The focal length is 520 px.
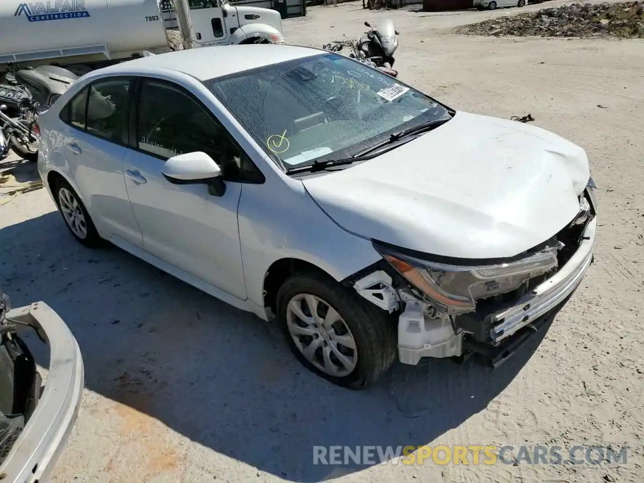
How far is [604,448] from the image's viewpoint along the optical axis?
2518 mm

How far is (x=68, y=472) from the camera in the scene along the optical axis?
2.72 m

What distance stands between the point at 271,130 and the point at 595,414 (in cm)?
235

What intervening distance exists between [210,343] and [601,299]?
8.81ft

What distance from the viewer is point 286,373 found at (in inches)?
126

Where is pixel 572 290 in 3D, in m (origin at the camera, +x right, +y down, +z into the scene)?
(1.36, 0.26, 2.82)

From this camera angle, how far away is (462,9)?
3059cm

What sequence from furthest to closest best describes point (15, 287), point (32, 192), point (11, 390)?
1. point (32, 192)
2. point (15, 287)
3. point (11, 390)

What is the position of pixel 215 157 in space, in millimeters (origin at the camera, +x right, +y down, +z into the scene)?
(-645, -506, 3131)

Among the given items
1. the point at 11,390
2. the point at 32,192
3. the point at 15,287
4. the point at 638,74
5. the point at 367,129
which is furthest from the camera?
the point at 638,74

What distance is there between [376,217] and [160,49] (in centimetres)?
1279

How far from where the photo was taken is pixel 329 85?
3531 mm

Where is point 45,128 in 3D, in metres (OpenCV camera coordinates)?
(-2.55, -1.04, 4.77)

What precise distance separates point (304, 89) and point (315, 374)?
6.00 ft

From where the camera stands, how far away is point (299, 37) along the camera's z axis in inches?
900

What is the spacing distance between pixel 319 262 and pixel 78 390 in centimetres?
125

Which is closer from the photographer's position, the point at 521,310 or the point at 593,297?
the point at 521,310

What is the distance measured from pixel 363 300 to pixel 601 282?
6.82ft

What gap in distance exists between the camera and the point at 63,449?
82.8 inches

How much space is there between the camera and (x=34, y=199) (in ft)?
21.3

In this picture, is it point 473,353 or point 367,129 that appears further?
point 367,129

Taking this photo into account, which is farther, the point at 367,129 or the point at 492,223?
the point at 367,129

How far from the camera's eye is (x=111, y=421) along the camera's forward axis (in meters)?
3.01
